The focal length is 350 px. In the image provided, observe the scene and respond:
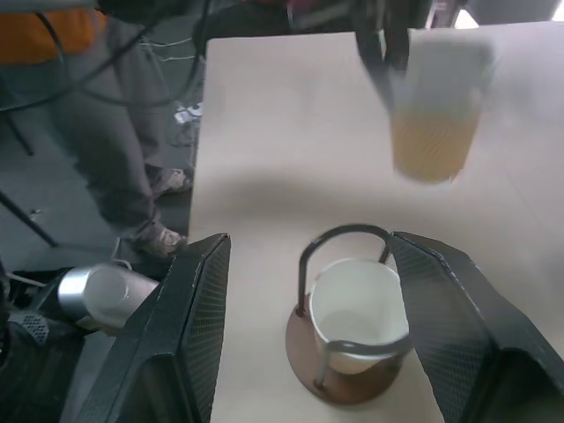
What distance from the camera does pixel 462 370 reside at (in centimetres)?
6.7

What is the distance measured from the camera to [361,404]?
28.2 cm

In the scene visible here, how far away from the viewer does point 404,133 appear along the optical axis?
23.9cm

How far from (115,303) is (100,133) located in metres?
0.546

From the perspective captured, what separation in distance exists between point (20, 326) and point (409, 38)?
1.357 feet

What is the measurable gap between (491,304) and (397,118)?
0.193 meters

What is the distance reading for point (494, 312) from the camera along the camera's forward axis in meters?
0.064

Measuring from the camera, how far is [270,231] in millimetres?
389

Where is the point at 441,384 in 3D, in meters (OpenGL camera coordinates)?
(0.035, -0.037, -0.073)

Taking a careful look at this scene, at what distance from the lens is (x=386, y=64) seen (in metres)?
0.223

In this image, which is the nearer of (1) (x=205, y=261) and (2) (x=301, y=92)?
(1) (x=205, y=261)

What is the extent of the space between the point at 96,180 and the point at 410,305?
38.80 inches

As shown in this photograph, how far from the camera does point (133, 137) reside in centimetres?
94.0

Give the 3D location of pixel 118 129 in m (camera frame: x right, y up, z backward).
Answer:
(-0.395, 0.205, -0.861)

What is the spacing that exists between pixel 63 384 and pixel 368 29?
16.99 inches

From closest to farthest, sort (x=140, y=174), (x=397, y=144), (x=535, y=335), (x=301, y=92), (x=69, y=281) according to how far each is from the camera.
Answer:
(x=535, y=335)
(x=397, y=144)
(x=69, y=281)
(x=301, y=92)
(x=140, y=174)

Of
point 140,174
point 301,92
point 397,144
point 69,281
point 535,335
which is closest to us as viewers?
point 535,335

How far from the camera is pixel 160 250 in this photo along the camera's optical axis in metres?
1.149

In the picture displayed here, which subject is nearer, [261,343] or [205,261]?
[205,261]

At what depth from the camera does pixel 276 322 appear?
0.326 metres

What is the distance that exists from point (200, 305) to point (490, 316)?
0.054 m

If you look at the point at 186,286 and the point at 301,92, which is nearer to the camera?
the point at 186,286

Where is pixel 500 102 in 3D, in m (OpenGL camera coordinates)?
(0.329, 0.162, -0.512)
